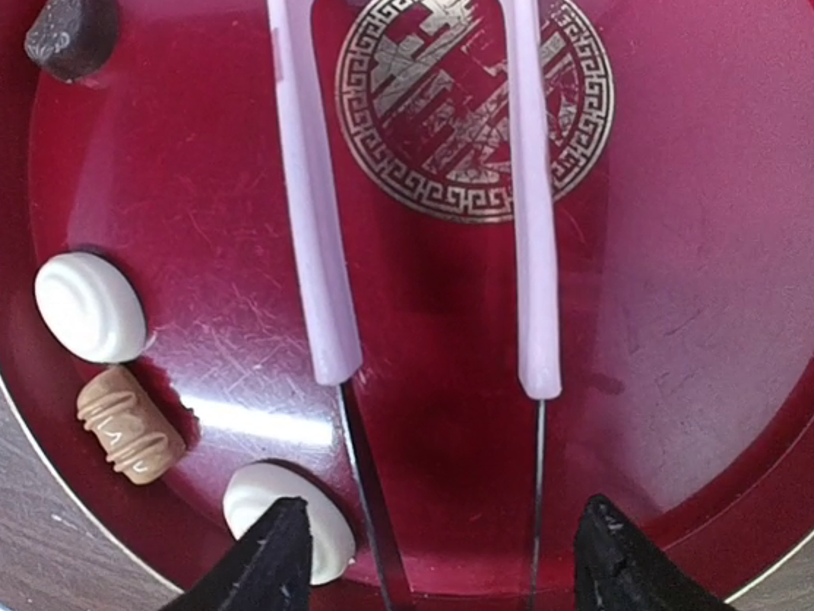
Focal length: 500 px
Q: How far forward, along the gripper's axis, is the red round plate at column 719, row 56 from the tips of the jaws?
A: 6.4 cm
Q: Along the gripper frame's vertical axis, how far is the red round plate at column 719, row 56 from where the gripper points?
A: up 9.3 cm
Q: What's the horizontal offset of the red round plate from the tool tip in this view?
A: right 7.8 cm
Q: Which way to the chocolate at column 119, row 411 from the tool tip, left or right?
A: left
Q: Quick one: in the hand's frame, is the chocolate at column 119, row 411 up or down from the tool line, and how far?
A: up 0.7 cm
